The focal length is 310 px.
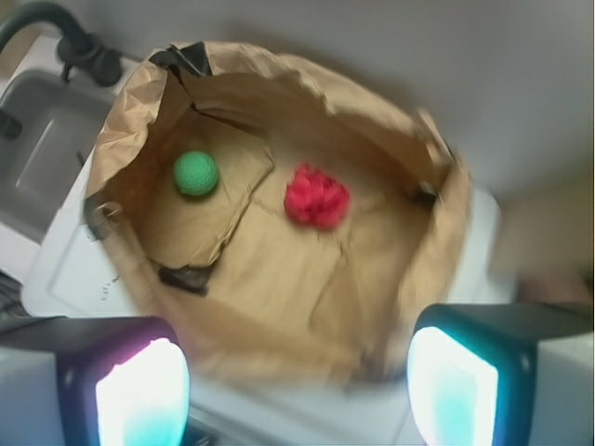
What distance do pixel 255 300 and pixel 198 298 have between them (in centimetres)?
5.0

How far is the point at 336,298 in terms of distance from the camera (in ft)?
0.89

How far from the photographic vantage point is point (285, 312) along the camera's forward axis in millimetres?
273

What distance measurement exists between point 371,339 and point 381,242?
0.09 m

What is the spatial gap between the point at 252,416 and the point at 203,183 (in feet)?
0.68

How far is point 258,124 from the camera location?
0.986 ft

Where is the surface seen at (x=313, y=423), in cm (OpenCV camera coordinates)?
(2.7, 17.0, 25.8)

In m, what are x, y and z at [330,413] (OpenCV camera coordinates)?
(0.042, 0.162, 0.260)

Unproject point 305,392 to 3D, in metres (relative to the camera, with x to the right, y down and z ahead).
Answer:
(0.020, 0.144, 0.263)

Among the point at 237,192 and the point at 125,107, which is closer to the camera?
the point at 125,107

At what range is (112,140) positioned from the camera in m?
0.20

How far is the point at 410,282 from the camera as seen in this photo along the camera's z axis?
6.31 inches

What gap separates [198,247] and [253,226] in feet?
0.18

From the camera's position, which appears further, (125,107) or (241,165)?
(241,165)

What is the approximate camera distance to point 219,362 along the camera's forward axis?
0.18 metres

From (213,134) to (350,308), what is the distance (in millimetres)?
211

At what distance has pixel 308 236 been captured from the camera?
0.29 metres

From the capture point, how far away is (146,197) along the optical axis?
29.0cm

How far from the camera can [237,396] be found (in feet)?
0.86

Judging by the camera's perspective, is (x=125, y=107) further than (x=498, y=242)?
No

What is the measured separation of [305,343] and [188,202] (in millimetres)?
167
